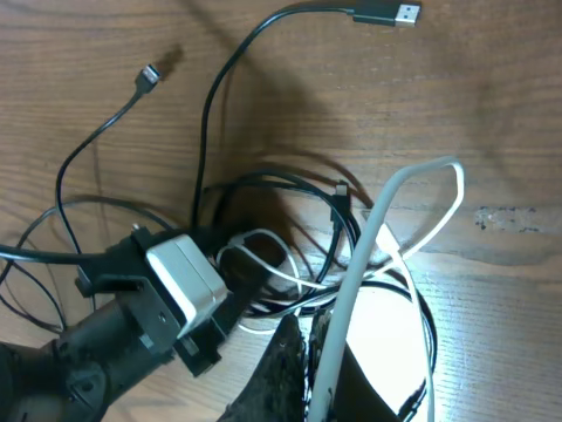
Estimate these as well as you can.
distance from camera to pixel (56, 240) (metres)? About 0.438 m
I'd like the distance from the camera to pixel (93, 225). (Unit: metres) About 0.406 m
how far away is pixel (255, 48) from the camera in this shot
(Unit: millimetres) About 283 mm
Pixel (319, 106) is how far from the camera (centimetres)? About 27.3 cm
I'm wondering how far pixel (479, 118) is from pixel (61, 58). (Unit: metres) About 0.374 m
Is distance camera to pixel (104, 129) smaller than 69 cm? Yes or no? Yes
